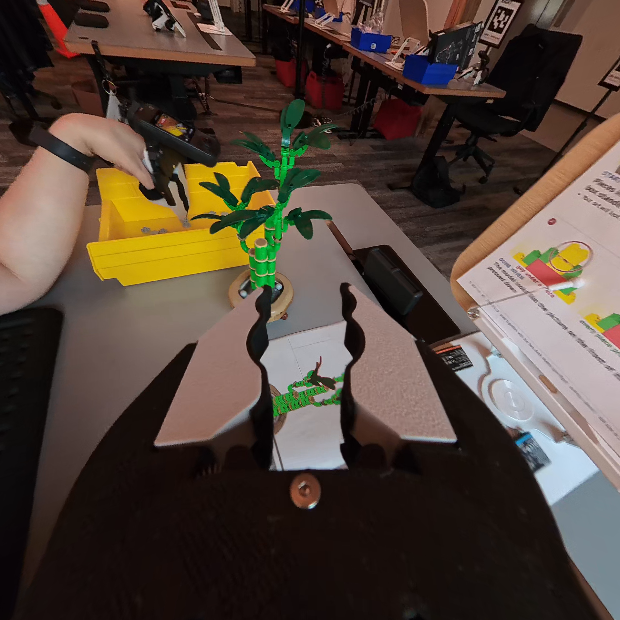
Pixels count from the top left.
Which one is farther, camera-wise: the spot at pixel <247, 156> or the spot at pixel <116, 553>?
spot at pixel <247, 156>
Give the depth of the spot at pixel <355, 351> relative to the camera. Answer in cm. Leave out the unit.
10.2
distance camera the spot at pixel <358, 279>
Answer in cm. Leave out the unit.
52.0
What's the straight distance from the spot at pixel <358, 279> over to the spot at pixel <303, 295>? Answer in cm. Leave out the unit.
12.1
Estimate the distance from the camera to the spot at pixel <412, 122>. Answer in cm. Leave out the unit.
290.0
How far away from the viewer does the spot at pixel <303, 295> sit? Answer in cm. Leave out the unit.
47.7
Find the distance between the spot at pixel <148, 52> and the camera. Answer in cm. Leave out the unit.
109.9
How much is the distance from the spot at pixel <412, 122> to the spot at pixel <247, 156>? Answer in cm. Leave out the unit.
194.0
